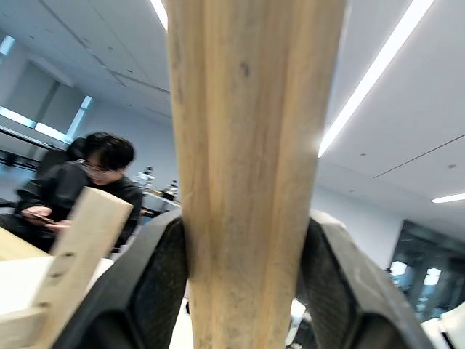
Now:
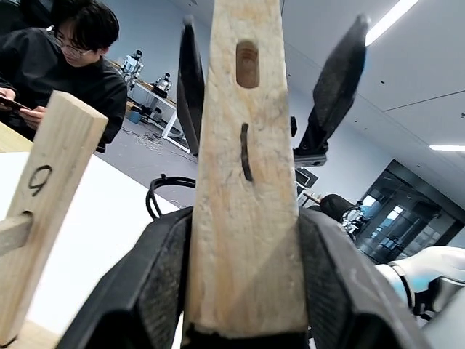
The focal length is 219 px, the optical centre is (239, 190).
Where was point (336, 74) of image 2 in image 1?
moved
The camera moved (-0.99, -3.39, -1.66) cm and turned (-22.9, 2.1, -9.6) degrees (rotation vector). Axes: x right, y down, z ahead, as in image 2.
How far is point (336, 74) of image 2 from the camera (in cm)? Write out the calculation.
Same point in image 1: it moved, so can't triangulate
Depth ≈ 10.6 cm
